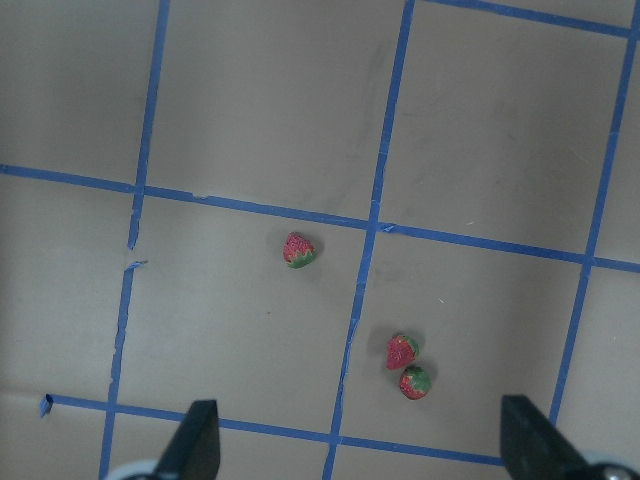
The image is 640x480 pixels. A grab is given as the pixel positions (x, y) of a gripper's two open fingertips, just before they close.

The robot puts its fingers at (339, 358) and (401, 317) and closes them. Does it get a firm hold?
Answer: No

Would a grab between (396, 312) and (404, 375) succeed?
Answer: No

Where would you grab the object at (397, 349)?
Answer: [[374, 363], [422, 335]]

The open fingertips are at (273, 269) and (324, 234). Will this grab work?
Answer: Yes

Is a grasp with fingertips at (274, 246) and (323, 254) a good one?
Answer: Yes

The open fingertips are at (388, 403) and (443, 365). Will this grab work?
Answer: Yes

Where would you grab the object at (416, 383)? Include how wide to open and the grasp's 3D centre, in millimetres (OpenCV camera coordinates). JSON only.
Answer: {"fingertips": [[390, 390], [433, 366]], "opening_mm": 53, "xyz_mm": [98, 147, 499]}

